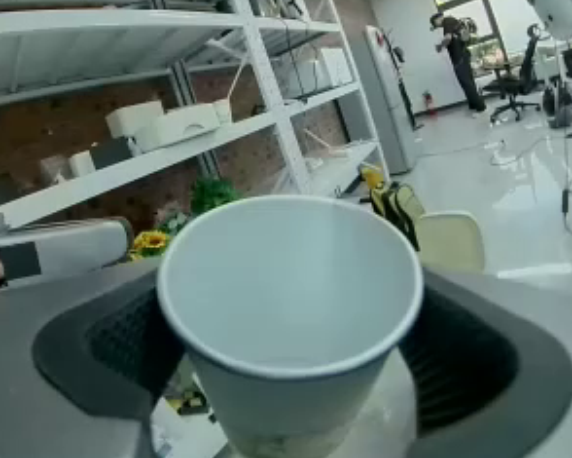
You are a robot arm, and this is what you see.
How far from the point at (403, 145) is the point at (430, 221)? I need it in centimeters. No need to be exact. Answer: 216
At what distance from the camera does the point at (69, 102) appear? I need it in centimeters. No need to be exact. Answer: 104
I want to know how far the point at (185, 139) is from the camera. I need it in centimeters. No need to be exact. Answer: 81
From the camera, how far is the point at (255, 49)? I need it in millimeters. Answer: 1017
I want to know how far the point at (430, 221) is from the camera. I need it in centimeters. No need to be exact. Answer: 78
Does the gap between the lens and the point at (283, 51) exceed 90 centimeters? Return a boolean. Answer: true
